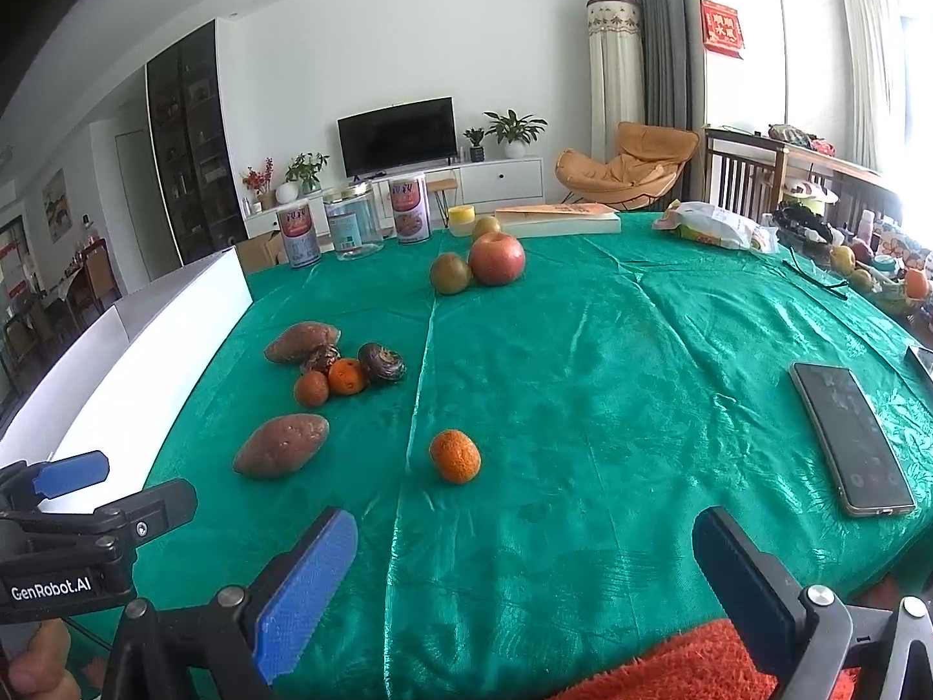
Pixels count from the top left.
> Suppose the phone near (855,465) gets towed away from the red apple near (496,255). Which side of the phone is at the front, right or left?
Right.
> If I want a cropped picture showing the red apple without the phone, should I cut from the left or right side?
Right.
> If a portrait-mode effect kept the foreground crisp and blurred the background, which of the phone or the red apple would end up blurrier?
The red apple.
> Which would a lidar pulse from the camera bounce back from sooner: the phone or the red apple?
The phone.
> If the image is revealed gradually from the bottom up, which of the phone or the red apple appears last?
The red apple.
